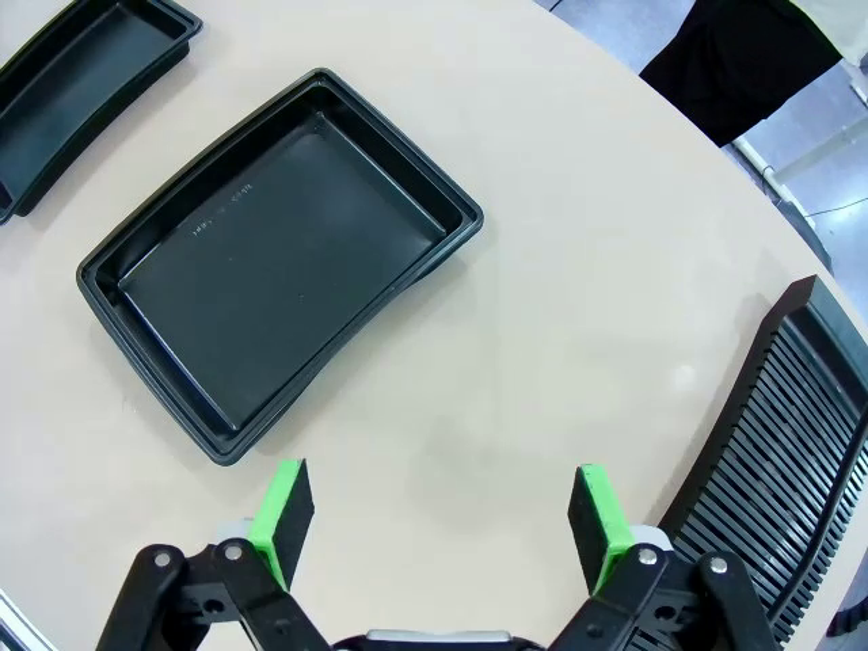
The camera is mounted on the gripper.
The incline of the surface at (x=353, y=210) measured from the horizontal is 0 deg.
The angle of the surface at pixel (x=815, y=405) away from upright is 89 deg.
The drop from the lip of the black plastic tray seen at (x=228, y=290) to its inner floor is 3.1 centimetres.
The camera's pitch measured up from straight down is 13 deg.
